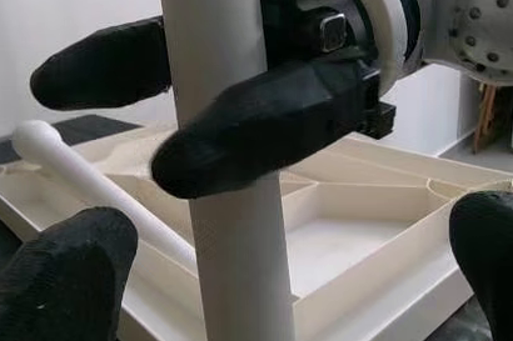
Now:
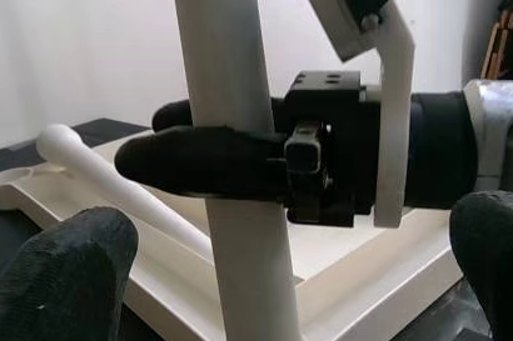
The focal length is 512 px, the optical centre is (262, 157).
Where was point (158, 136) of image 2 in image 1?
moved
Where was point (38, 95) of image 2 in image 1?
[17, 90]
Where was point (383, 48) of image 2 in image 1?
moved
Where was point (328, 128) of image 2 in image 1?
moved
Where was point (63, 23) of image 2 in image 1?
[47, 16]
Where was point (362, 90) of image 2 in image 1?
moved
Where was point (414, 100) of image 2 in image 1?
moved
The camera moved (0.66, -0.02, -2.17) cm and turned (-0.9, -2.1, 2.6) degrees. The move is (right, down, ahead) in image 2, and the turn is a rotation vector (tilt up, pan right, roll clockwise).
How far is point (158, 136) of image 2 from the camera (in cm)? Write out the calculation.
Match in image 1: it moved, so can't triangulate
Depth: about 19.1 cm
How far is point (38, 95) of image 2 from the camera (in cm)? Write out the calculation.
Match in image 1: (17, 90)
Lens distortion: small
Without the rotation = (17, 90) rotated by (0.9, 2.1, -2.6) degrees = (36, 94)
Shift in x = 36 - 38 = -2 px, too small to triangulate
Depth: about 80.9 cm
